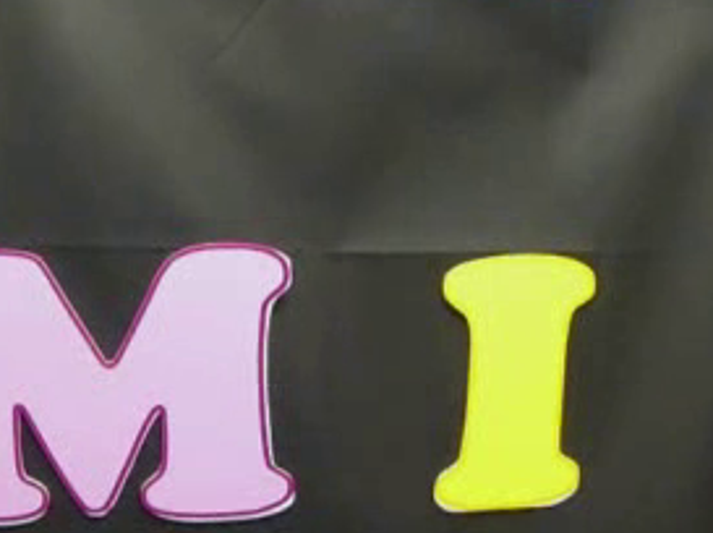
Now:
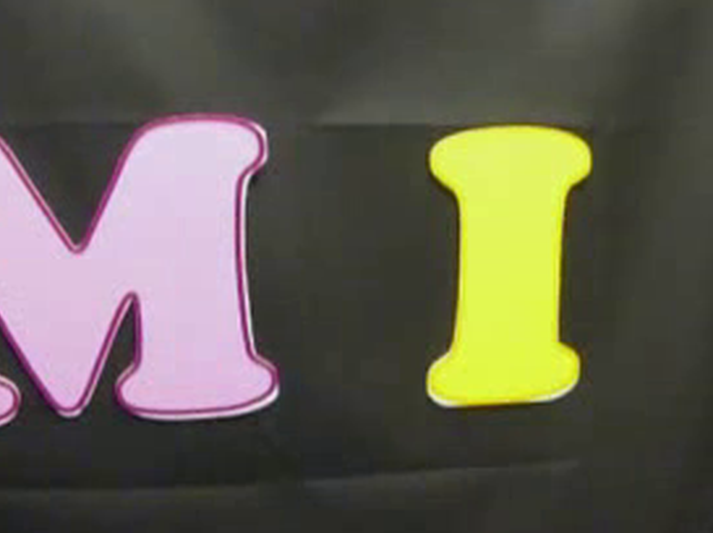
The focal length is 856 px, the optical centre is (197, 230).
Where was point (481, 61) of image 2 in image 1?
[495, 190]
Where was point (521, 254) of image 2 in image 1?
[526, 373]
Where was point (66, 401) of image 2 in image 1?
[94, 502]
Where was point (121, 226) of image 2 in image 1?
[151, 344]
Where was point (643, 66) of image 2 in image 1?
[648, 193]
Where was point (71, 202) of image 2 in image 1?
[105, 321]
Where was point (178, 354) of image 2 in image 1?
[201, 462]
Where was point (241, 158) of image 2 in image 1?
[266, 283]
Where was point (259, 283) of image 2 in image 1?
[279, 399]
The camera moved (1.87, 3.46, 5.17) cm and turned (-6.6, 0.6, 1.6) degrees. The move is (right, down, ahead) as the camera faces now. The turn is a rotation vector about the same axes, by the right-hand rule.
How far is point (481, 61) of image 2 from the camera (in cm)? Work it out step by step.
Match in image 1: (495, 190)
Lens distortion: too large to triangulate
Estimated depth ≈ 79.3 cm
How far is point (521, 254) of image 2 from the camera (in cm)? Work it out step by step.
Match in image 1: (526, 373)
Lens distortion: too large to triangulate
Estimated depth ≈ 79.6 cm
